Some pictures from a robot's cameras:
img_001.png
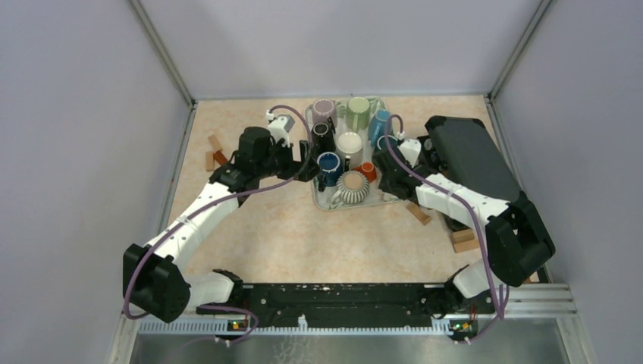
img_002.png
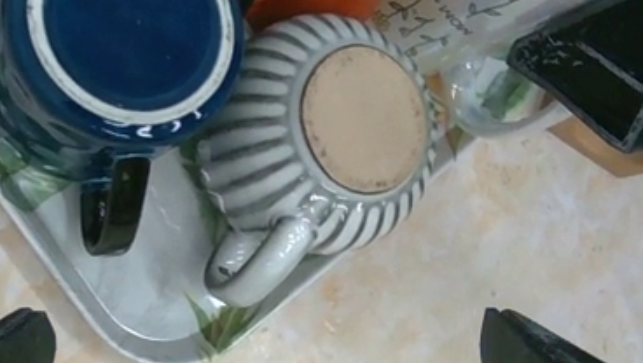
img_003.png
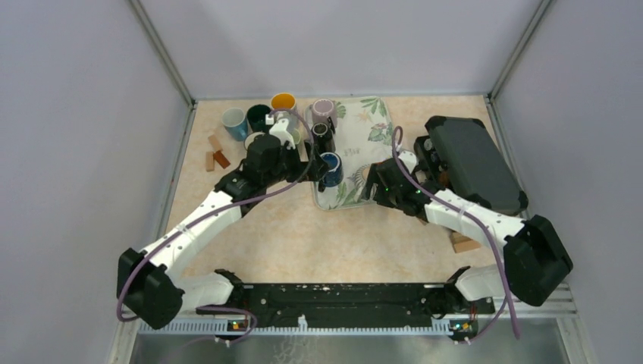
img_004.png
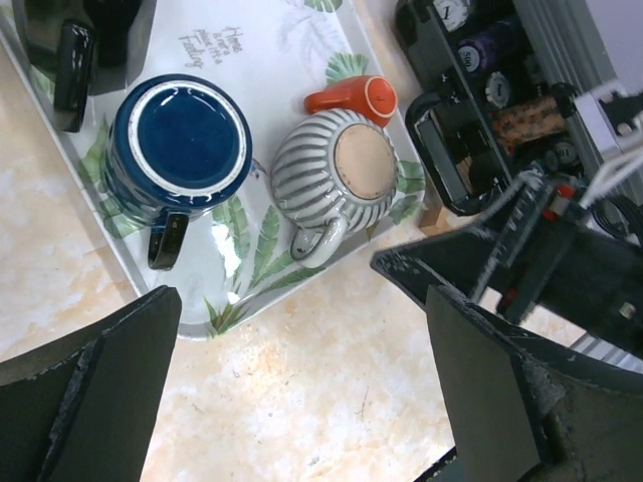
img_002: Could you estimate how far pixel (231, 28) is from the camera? ~26.6cm
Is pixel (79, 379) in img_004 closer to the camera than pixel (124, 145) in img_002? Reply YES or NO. YES
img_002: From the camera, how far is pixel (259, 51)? ~30.0cm
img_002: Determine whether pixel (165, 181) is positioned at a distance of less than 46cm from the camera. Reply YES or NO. YES
